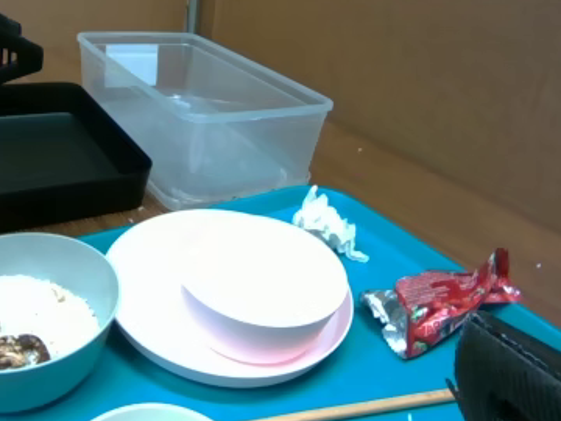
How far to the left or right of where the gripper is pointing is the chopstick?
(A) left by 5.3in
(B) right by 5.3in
(B)
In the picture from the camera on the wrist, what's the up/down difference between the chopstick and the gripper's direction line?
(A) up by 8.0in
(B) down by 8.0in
(B)
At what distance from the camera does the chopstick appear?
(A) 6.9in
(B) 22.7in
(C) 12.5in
(C)
